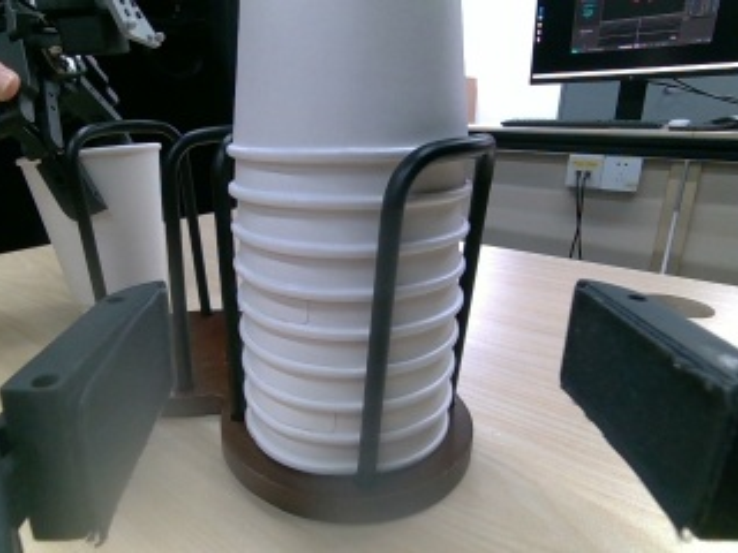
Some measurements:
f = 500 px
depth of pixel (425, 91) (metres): 0.15
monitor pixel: (658, 35)
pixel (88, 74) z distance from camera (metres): 0.33
